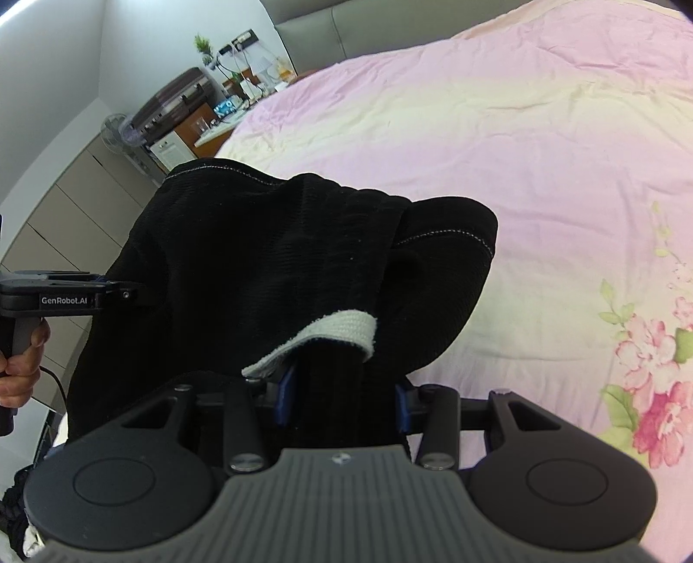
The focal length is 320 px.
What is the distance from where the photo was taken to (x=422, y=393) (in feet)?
0.30

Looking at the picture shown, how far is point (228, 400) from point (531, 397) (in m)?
0.26

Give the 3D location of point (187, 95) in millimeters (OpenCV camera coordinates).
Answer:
(-922, -1149, 1466)

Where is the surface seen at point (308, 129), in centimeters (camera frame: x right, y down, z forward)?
(-9.3, -40.6, 73.2)

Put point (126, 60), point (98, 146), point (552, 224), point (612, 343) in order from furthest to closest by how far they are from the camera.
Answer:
1. point (98, 146)
2. point (126, 60)
3. point (552, 224)
4. point (612, 343)

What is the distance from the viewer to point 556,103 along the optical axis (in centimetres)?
41.2

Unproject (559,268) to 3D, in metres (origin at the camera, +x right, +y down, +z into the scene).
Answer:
(0.227, -0.024, 0.287)

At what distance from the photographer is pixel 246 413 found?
0.243 feet

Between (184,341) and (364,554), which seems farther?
(184,341)

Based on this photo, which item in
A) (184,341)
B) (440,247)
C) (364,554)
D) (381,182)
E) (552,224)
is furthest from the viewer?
(381,182)

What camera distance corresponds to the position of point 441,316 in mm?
131

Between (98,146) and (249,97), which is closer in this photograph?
(249,97)

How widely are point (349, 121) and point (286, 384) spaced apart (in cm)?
69.7

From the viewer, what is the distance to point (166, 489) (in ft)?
0.14

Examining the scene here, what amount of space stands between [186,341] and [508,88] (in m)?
0.68

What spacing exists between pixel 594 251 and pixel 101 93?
3376 mm

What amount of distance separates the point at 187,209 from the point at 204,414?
0.16m

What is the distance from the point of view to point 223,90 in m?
1.60

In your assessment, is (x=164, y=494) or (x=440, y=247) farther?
(x=440, y=247)

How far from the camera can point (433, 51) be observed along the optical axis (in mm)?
673

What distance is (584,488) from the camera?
0.131 ft

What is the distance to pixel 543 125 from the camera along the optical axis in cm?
40.2

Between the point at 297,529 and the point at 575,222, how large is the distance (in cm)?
40.0
